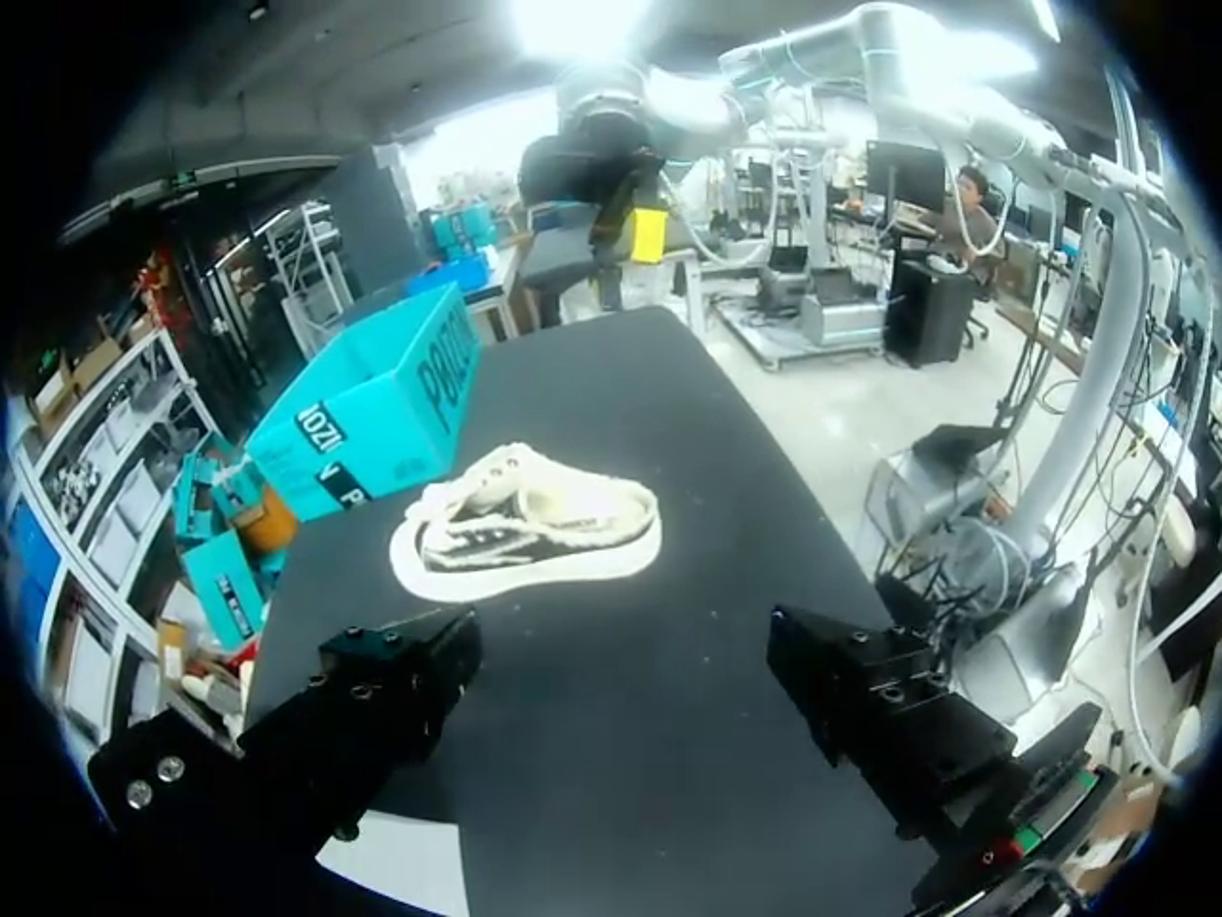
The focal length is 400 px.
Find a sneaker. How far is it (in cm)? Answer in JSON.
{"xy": [524, 520], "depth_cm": 30.4}
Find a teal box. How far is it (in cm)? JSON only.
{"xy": [363, 428], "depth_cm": 40.6}
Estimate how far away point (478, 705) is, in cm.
26.8
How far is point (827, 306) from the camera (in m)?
1.663
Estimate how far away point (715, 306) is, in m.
2.376
